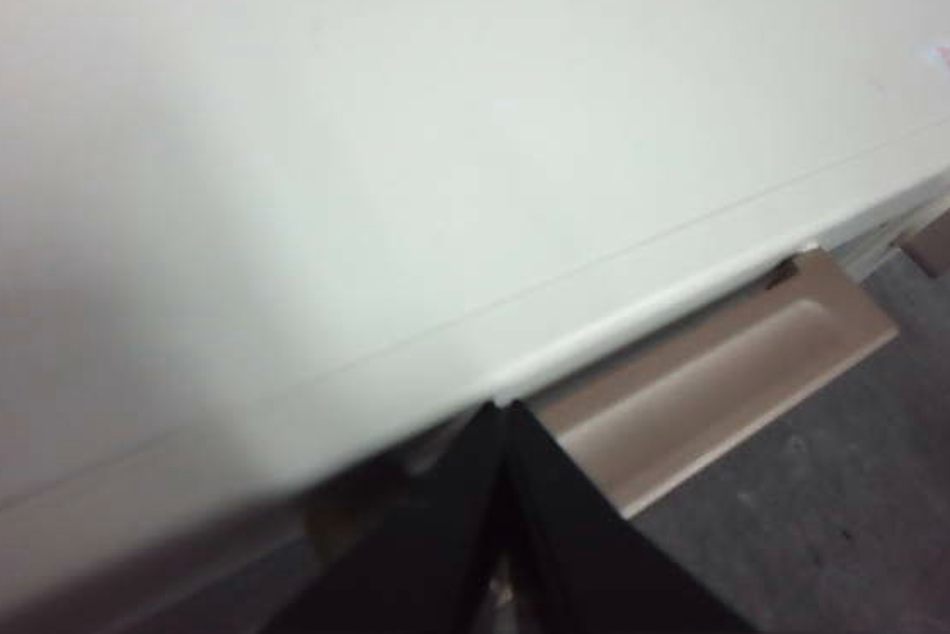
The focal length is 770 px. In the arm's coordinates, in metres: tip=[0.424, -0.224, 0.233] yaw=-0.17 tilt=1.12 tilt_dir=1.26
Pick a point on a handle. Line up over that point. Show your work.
Handle: pixel (714, 387)
Where the gripper would land: (511, 422)
Offset right in the image: about 0.043 m
Offset up in the image: about 0.019 m
Image right, in the arm's axes = (cos(yaw), sin(yaw)) = (cos(-0.17), sin(-0.17)) = (0.986, -0.169)
Image up, in the arm's axes = (-sin(yaw), cos(yaw)) = (0.169, 0.986)
Move = offset right * image right + offset up * image up = 0.043 * (0.986, -0.169) + 0.019 * (0.169, 0.986) = (0.046, 0.011) m
Goal = tip + move = (0.424, -0.224) + (0.046, 0.011) = (0.470, -0.213) m
Length of the move = sqrt(0.046^2 + 0.011^2) = 0.047 m
Lined up to begin with (within 0.02 m)? 0.047 >= 0.02, so no
